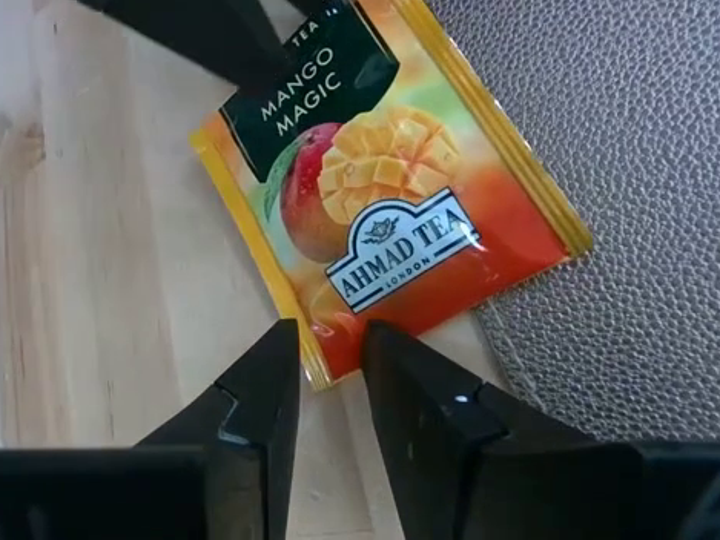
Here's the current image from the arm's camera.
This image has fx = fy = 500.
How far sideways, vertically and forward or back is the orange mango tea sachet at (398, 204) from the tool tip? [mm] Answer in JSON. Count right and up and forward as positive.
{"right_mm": 10, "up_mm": 32, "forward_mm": 0}
